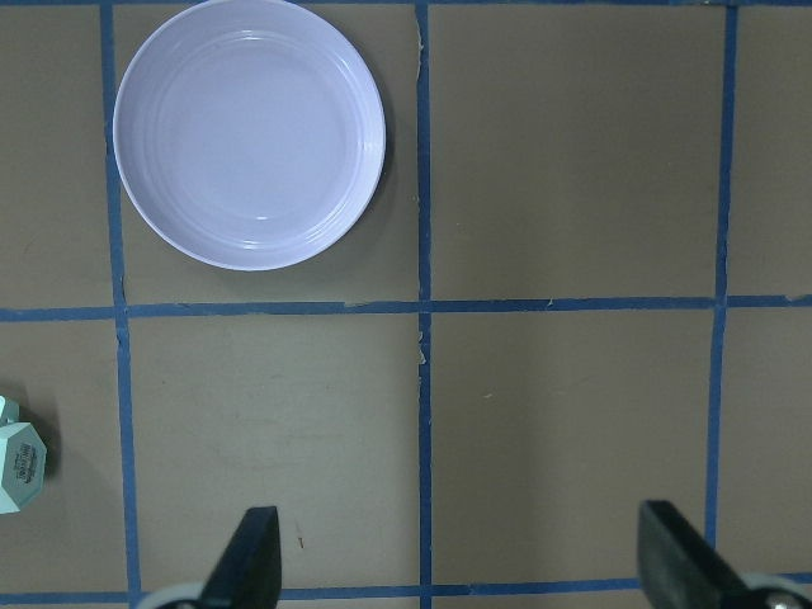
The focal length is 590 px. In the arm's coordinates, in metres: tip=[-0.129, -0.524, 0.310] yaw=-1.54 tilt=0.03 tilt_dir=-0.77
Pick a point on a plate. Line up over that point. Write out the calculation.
Plate: at (249, 132)
Going straight down, the gripper lands at: (415, 344)
Error right in the image ≈ -0.130 m
Error up in the image ≈ 0.170 m
Image right, in the arm's axes = (cos(yaw), sin(yaw)) = (cos(-1.54), sin(-1.54)) = (0.031, -1.000)
Image up, in the arm's axes = (-sin(yaw), cos(yaw)) = (1.000, 0.031)
Move = error right × image right + error up × image up = -0.130 × (0.031, -1.000) + 0.170 × (1.000, 0.031) = (0.166, 0.135) m
New position = tip + move = (-0.129, -0.524) + (0.166, 0.135) = (0.037, -0.389) m
Length of the move = √(0.166² + 0.135²) = 0.214 m
Lined up to begin with (within 0.02 m)? 0.214 ≥ 0.02, so no
